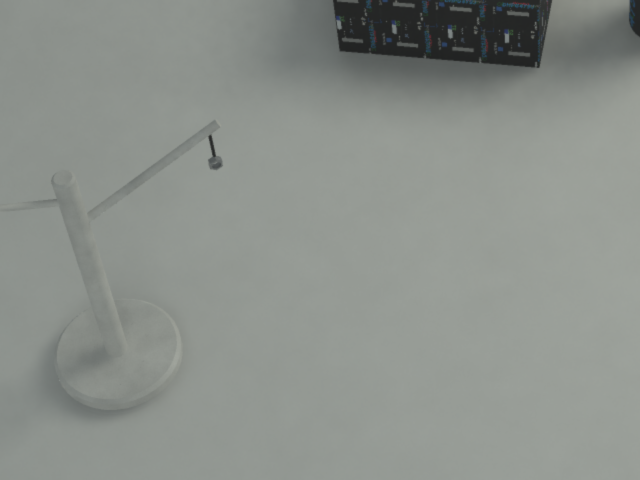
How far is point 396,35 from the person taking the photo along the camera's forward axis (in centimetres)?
171.3

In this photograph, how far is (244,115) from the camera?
170.8 centimetres

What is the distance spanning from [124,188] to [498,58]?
0.441m

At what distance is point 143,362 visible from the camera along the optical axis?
1536 mm

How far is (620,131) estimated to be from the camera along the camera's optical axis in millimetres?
1654

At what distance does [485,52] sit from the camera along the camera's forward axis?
5.598 feet

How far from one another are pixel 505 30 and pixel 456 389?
1.146 feet

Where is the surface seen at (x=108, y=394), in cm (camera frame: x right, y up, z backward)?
(-16.7, -12.2, -152.0)

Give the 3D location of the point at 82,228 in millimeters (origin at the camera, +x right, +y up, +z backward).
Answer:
(-174, 8, -1415)

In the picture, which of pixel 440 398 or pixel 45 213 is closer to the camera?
pixel 440 398

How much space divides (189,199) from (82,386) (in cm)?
21.1

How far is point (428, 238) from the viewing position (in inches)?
63.09

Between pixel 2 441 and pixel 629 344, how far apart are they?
499 mm

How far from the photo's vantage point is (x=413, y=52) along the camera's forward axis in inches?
67.93

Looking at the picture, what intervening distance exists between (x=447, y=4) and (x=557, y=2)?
13.8 cm

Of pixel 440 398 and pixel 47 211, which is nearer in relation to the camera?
pixel 440 398

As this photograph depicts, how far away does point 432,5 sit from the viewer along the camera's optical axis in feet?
5.490

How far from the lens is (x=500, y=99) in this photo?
1690 mm

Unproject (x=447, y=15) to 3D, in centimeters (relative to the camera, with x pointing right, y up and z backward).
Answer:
(11.1, 19.5, -167.9)

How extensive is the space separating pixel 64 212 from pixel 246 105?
1.157ft
